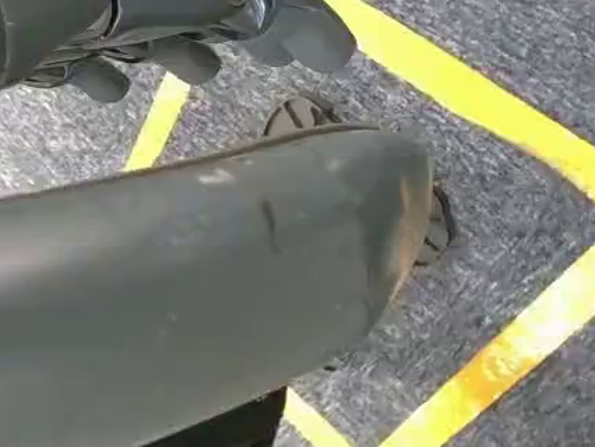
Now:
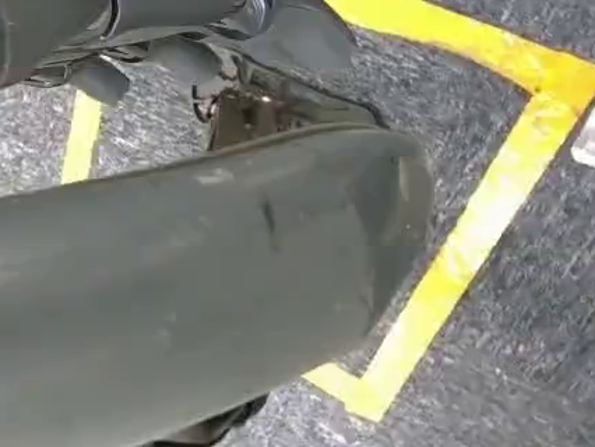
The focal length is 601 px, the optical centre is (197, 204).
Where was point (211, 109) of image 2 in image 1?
hidden
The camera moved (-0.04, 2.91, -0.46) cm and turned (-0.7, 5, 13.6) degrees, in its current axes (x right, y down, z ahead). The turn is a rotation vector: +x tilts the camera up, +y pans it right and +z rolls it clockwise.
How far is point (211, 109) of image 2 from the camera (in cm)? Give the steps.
Same point in image 1: hidden, so can't triangulate
Depth ~ 61.6 cm
